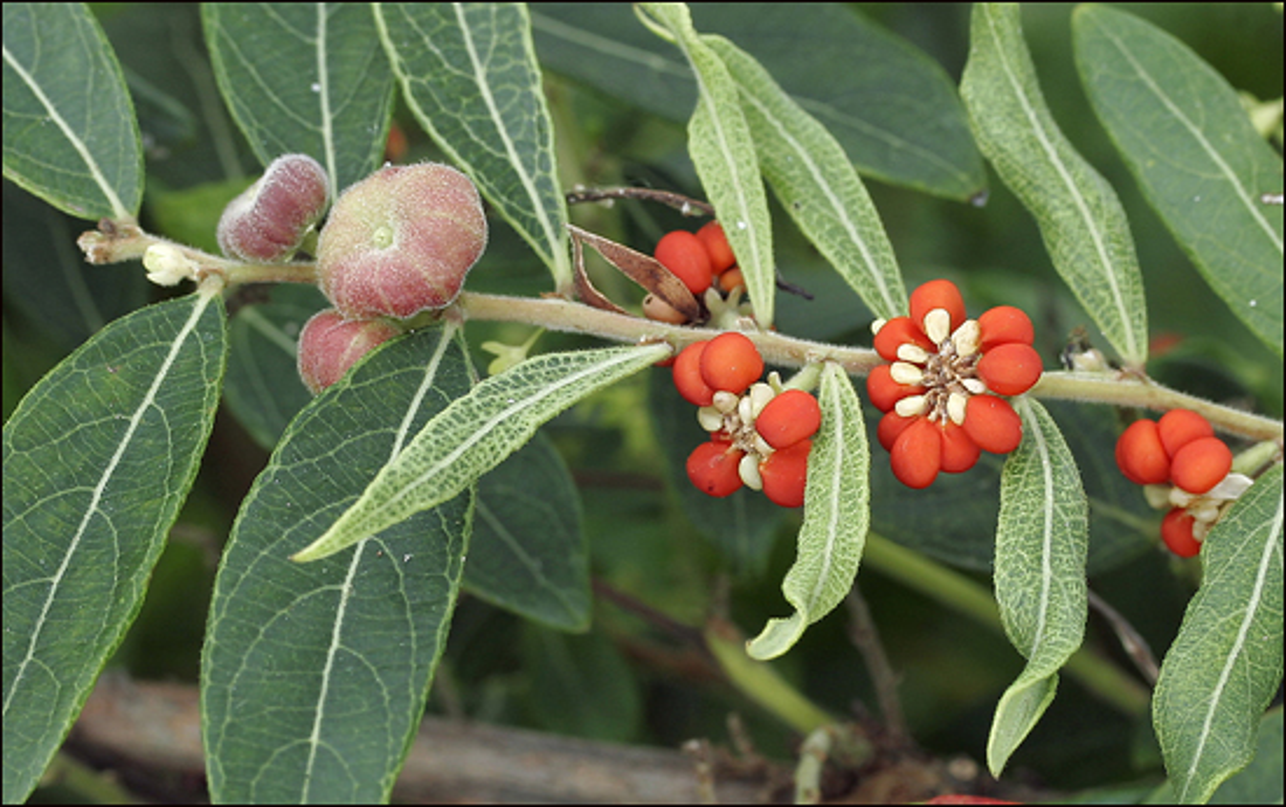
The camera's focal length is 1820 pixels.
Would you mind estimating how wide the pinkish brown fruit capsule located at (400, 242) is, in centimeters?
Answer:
approx. 1.3 cm
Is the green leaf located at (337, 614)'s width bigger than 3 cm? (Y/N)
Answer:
N
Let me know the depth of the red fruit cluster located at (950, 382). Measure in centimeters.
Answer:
approx. 12.9 cm
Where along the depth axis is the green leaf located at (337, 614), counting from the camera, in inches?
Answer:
approx. 5.0 in
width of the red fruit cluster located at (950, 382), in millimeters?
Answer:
approx. 14 mm
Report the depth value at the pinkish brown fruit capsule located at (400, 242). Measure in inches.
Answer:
approx. 5.0 in
